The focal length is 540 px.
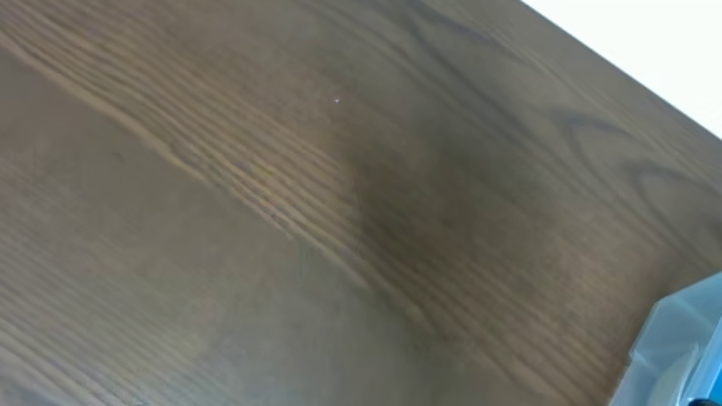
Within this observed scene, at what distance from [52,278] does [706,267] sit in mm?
570

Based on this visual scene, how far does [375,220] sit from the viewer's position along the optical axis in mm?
464

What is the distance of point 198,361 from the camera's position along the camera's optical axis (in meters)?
0.405

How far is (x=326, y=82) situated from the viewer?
503mm

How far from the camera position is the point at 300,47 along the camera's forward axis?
51.1 centimetres

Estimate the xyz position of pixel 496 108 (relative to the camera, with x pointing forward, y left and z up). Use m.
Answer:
(0.521, -0.132, 0.091)

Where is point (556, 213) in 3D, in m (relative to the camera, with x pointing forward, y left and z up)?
(0.492, -0.183, -0.010)

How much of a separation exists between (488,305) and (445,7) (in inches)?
11.91

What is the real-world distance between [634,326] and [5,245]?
1.693 feet

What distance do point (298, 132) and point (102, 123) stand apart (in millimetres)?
156

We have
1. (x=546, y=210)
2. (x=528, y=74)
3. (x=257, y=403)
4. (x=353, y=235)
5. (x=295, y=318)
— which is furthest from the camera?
(x=528, y=74)

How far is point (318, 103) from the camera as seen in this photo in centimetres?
49.4

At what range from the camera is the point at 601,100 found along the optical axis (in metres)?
0.544

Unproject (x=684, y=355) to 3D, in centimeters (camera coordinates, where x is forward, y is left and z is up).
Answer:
(37.0, -23.8, -11.1)

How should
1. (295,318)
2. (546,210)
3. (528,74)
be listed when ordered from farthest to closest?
(528,74) → (546,210) → (295,318)

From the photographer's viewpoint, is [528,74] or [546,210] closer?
[546,210]

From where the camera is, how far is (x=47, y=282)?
0.410 metres

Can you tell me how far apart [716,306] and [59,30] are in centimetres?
56.2

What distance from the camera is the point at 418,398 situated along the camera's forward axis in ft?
1.367

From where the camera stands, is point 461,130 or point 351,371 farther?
point 461,130

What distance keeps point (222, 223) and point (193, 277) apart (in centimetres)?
4.8

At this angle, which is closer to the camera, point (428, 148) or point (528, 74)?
point (428, 148)

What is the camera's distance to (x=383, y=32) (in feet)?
1.740
